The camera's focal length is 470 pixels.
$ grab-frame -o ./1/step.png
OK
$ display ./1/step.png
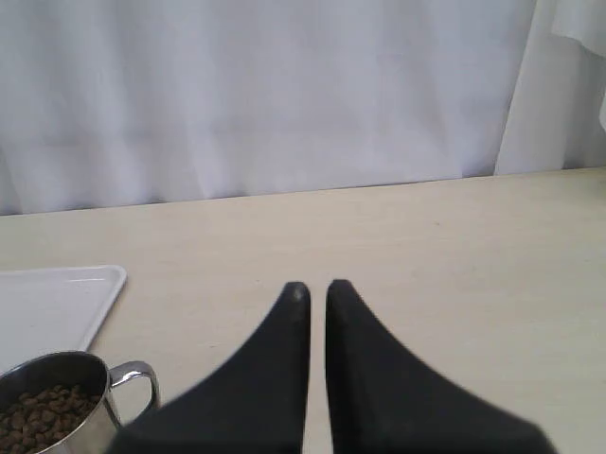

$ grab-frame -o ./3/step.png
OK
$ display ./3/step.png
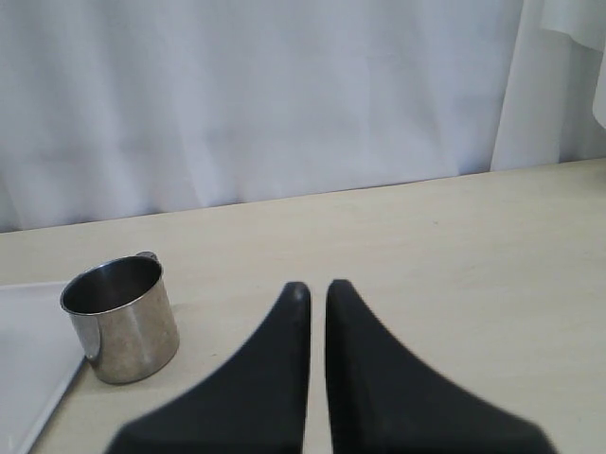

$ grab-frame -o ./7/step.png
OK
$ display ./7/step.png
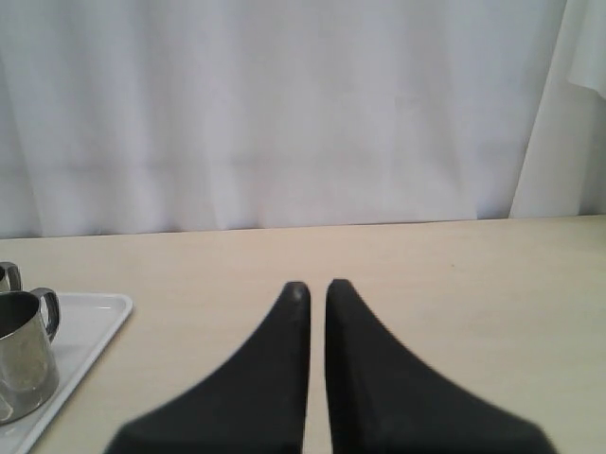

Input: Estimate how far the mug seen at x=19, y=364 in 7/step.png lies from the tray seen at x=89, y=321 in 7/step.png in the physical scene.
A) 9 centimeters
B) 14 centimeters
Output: B) 14 centimeters
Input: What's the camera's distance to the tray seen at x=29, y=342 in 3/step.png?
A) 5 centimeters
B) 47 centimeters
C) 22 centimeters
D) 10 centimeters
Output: B) 47 centimeters
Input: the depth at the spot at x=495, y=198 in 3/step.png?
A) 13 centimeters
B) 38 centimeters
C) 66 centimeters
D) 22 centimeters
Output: C) 66 centimeters
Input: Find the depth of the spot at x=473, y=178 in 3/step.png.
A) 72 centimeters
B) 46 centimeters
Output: A) 72 centimeters
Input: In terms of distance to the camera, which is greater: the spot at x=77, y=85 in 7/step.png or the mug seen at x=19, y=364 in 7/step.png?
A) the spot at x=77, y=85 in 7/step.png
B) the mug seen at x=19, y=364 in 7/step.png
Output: A) the spot at x=77, y=85 in 7/step.png
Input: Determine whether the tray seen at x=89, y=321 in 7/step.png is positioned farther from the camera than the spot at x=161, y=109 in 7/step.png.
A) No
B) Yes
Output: A) No
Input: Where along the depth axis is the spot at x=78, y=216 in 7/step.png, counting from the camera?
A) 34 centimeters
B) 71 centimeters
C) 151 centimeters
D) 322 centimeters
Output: B) 71 centimeters
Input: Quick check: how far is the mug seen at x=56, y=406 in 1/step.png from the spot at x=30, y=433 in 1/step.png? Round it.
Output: 2 centimeters.
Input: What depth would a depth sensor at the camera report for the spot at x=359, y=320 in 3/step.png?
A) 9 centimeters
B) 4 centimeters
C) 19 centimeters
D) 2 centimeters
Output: A) 9 centimeters
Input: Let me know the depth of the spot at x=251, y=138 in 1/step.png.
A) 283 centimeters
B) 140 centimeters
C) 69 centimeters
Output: C) 69 centimeters
